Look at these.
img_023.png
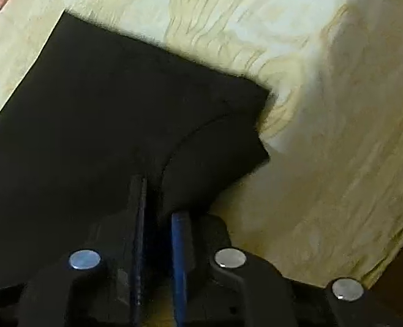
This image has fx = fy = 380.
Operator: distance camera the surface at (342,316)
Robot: 2.7in.
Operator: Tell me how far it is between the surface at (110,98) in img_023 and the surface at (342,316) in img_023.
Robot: 5.5in.
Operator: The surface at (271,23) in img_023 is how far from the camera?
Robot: 5.5in.
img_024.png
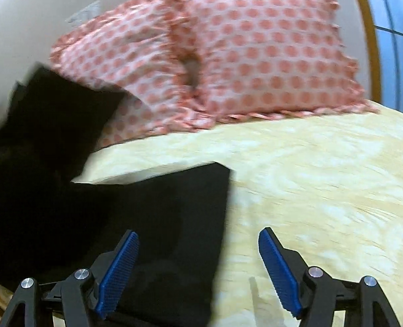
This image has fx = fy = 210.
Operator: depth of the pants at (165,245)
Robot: 7.0in.
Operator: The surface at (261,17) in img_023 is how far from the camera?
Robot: 5.7in.
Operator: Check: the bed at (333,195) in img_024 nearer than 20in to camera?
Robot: Yes.
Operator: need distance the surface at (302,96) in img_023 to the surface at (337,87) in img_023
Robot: 0.7in.
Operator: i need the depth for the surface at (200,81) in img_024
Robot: 20.8in.
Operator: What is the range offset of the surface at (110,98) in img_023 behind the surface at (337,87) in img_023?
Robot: 1.5in.
